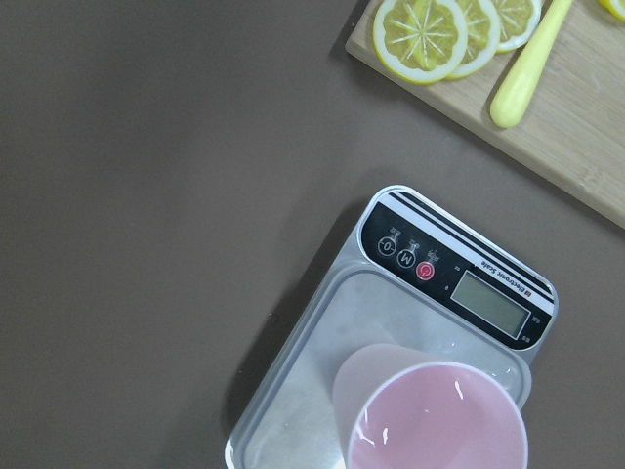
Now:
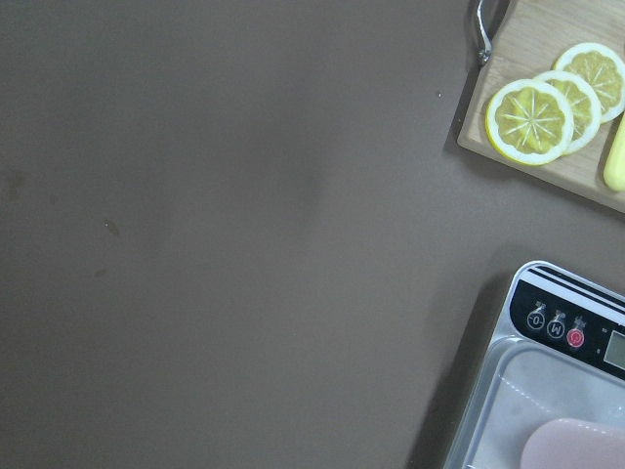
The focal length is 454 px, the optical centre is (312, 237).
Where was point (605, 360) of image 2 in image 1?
[452, 297]
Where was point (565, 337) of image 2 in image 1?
[415, 268]
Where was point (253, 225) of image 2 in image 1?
[101, 100]
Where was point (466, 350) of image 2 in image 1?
[316, 269]
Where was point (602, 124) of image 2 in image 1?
[499, 52]
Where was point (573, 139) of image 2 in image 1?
[464, 61]
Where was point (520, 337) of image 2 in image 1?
[366, 260]
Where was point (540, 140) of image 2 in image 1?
[428, 56]
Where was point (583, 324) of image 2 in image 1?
[436, 259]
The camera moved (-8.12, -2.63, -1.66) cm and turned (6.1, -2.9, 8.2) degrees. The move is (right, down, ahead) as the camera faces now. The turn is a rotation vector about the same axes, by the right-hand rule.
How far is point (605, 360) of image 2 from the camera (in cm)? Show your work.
Same point in image 1: (452, 297)
Lens distortion: small
Corrected for the turn = (452, 297) rotated by (-6.1, 2.9, -8.2) degrees = (491, 325)
Disparity in x = 491 - 605 = -114 px
Pixels from centre = 491 - 312 = 179 px
Depth = (focal length · move right - pixels from centre · move ahead) / disparity = (454 · (-8.12) - 179 · (-1.66)) / (-114) = (-3686.48 - (-297.14)) / (-114) = -3389.34 / (-114) = 29.7 cm
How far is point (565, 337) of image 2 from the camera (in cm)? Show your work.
Same point in image 1: (415, 268)
Lens distortion: small
Corrected for the turn = (415, 268) rotated by (-6.1, 2.9, -8.2) degrees = (448, 301)
Disparity in x = 448 - 565 = -117 px
Pixels from centre = 448 - 312 = 136 px
Depth = (focal length · move right - pixels from centre · move ahead) / disparity = (454 · (-8.12) - 136 · (-1.66)) / (-117) = (-3686.48 - (-225.76)) / (-117) = -3460.72 / (-117) = 29.6 cm
